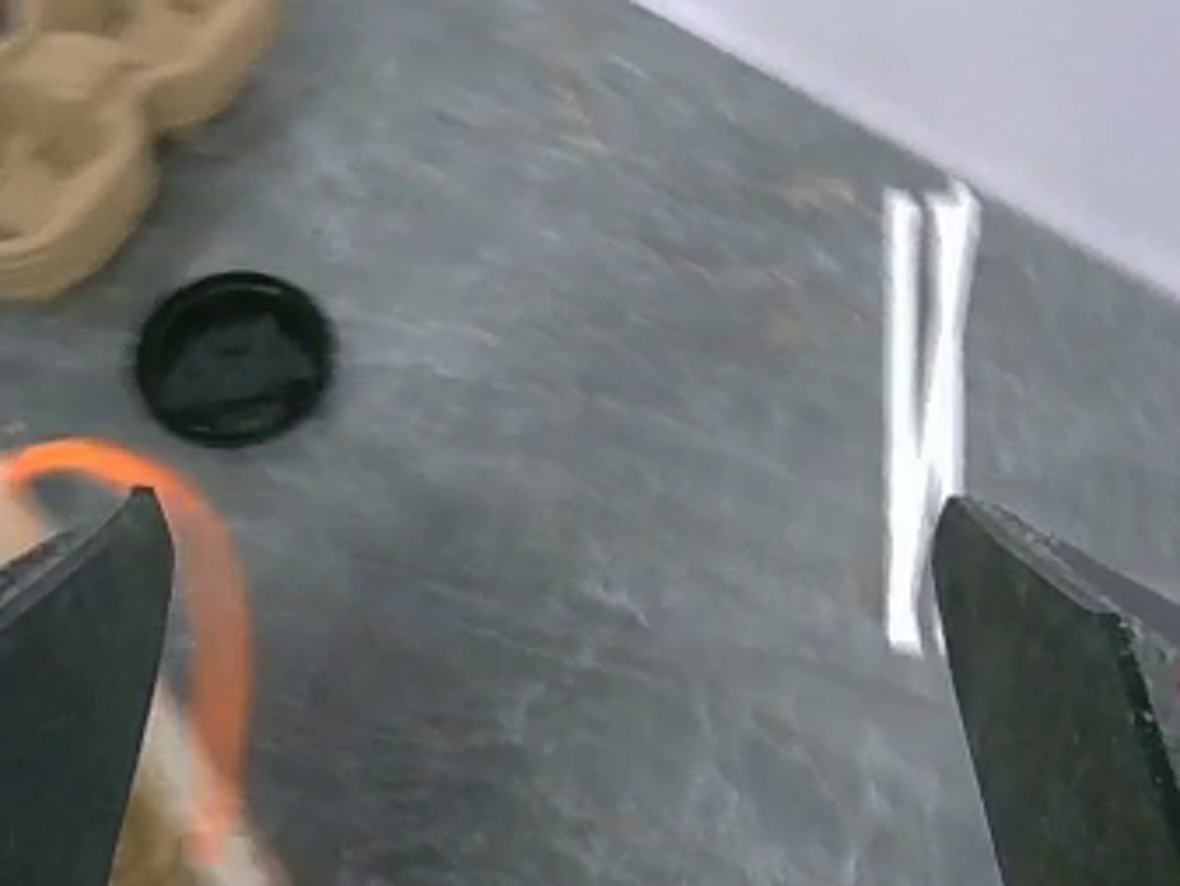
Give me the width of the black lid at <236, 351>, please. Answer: 8.7 centimetres.
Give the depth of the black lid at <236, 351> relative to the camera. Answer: 63.5 centimetres.
